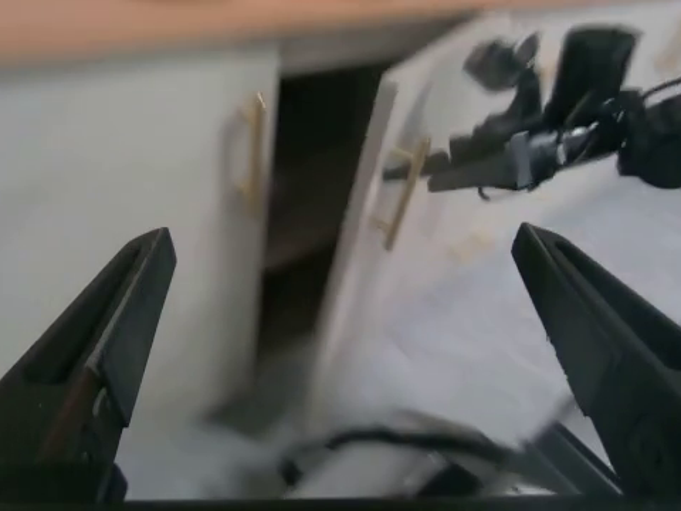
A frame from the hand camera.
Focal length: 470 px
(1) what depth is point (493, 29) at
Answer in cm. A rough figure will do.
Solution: 61 cm
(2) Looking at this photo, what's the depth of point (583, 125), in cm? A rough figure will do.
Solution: 45 cm
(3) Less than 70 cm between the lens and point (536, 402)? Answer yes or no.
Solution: no
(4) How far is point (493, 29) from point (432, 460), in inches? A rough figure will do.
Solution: 25 in
